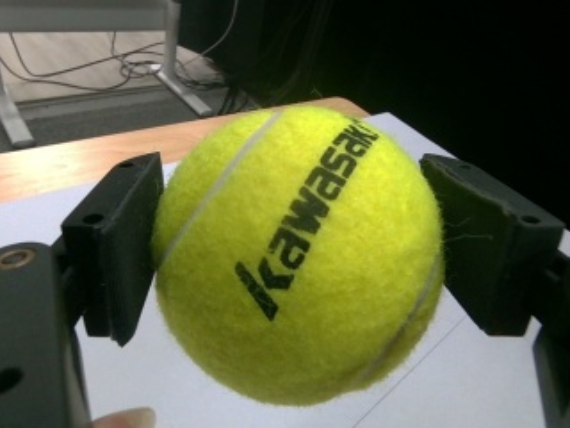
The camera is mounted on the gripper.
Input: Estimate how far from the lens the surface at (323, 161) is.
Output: roughly 0.08 m
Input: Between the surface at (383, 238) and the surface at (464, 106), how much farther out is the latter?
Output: roughly 1.10 m
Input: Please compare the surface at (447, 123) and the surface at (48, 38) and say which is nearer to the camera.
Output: the surface at (447, 123)
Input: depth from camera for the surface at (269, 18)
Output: roughly 1.77 m
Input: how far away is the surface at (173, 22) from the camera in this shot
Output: roughly 1.88 m
